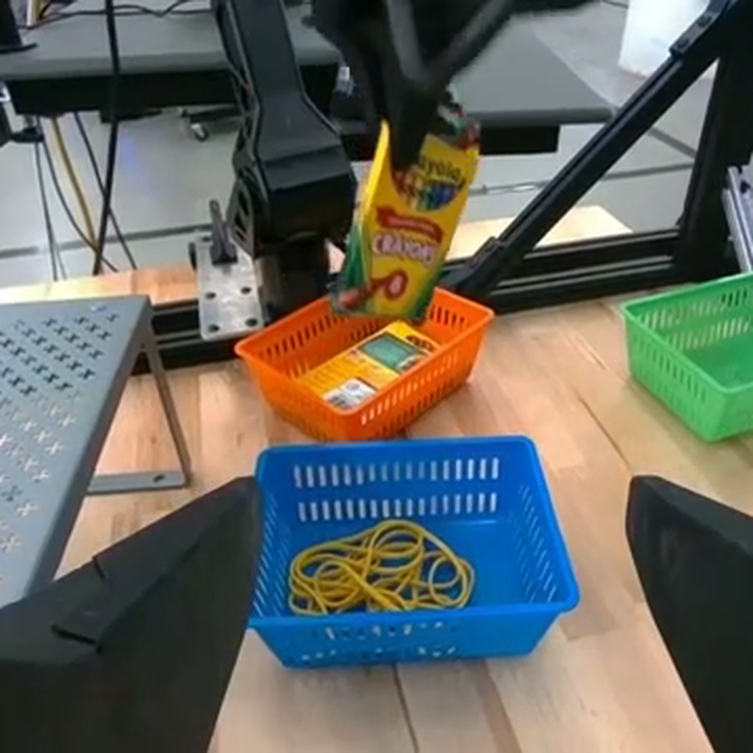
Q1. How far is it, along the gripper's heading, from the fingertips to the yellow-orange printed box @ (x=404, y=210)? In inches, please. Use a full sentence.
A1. The approach depth from the fingertips to the yellow-orange printed box @ (x=404, y=210) is about 11.5 inches.

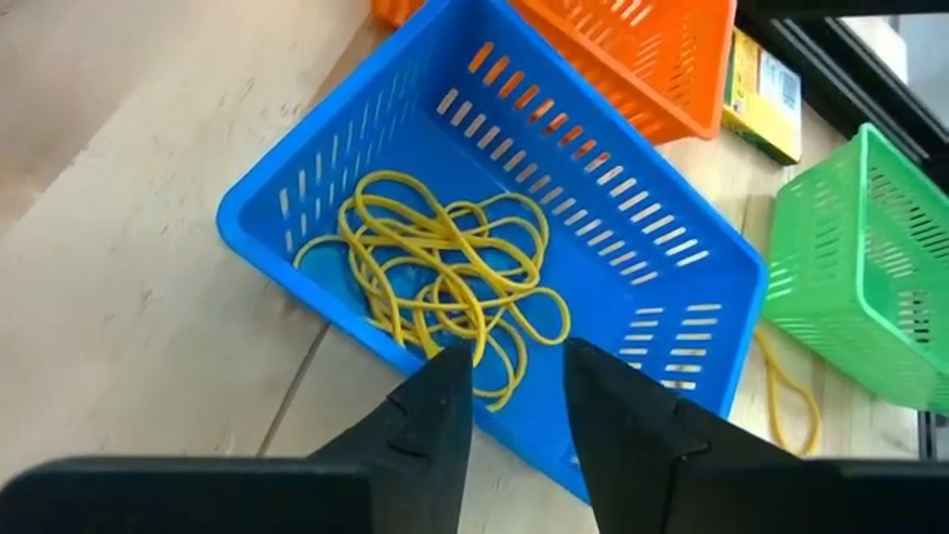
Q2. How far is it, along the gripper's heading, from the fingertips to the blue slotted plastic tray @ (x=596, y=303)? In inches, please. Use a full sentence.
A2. The approach depth from the fingertips to the blue slotted plastic tray @ (x=596, y=303) is about 3.8 inches.

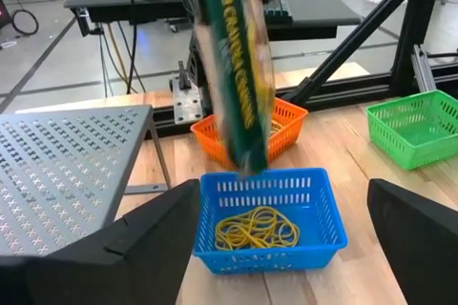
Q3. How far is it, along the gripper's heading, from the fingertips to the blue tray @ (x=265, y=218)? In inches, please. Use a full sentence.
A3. The approach depth from the fingertips to the blue tray @ (x=265, y=218) is about 8.8 inches.

